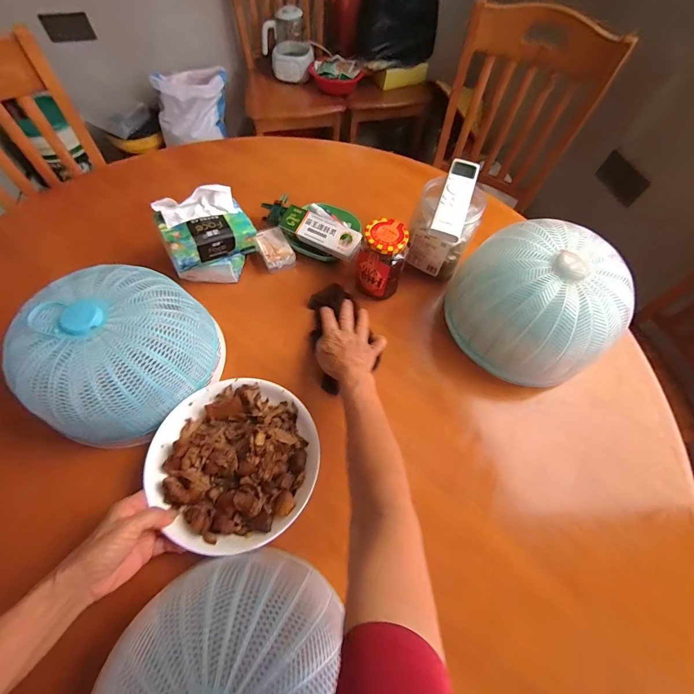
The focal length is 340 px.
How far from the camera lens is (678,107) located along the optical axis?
1167 millimetres

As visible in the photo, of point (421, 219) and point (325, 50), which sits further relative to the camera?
point (325, 50)

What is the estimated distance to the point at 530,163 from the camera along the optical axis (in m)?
1.086

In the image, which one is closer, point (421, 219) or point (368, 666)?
point (368, 666)

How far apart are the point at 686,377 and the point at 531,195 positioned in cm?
69.5

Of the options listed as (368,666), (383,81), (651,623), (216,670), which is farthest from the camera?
(383,81)

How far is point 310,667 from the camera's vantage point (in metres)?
0.282

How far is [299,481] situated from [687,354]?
110.6cm

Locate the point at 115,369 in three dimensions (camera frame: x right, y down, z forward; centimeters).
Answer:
(-28.2, 2.7, 41.3)

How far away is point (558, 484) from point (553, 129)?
3.403 ft

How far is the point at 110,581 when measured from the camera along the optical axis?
0.338 metres

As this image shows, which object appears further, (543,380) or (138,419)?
(543,380)

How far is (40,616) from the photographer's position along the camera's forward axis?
29.5 centimetres

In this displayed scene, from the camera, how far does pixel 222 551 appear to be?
1.236 ft

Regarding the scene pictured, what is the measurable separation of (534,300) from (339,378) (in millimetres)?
270

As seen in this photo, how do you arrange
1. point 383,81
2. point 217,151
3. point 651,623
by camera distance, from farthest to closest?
point 383,81, point 217,151, point 651,623

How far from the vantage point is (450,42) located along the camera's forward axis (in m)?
1.475

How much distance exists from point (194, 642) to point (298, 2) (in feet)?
6.881

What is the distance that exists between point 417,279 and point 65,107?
0.936 meters

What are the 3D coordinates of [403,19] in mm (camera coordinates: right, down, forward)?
(229, -1332, 1380)

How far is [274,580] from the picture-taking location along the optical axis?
328 millimetres

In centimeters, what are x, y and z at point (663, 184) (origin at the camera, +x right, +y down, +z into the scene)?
(112.6, -57.8, 120.9)

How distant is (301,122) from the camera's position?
1.411 m
